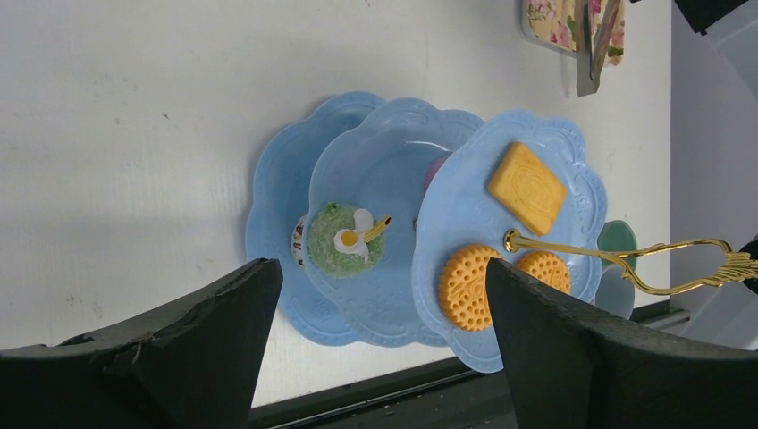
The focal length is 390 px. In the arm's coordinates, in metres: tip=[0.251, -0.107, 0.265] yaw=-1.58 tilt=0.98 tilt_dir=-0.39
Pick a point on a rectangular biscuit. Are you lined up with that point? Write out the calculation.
Rectangular biscuit: at (525, 187)
Spot straight below the gripper: (259, 240)
Error right in the image ≈ 0.112 m
Error up in the image ≈ 0.037 m
Image right, in the arm's axes = (cos(yaw), sin(yaw)) = (cos(-1.58), sin(-1.58)) = (-0.009, -1.000)
Image up, in the arm's axes = (-sin(yaw), cos(yaw)) = (1.000, -0.009)
Move = error right · image right + error up · image up = 0.112 · (-0.009, -1.000) + 0.037 · (1.000, -0.009) = (0.036, -0.112) m
New position = tip + move = (0.251, -0.107) + (0.036, -0.112) = (0.287, -0.219) m
Distance to move = √(0.036² + (-0.112)²) = 0.118 m
Lined up (within 0.02 m)? 0.118 ≥ 0.02, so no
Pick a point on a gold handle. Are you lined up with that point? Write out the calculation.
Gold handle: at (737, 270)
Spot straight below the gripper: (259, 240)
Error right in the image ≈ 0.113 m
Error up in the image ≈ -0.001 m
Image right, in the arm's axes = (cos(yaw), sin(yaw)) = (cos(-1.58), sin(-1.58)) = (-0.009, -1.000)
Image up, in the arm's axes = (-sin(yaw), cos(yaw)) = (1.000, -0.009)
Move = error right · image right + error up · image up = 0.113 · (-0.009, -1.000) + (-0.001) · (1.000, -0.009) = (-0.002, -0.113) m
New position = tip + move = (0.251, -0.107) + (-0.002, -0.113) = (0.249, -0.220) m
Distance to move = √((-0.002)² + (-0.113)²) = 0.113 m
Lined up (within 0.02 m)? 0.113 ≥ 0.02, so no
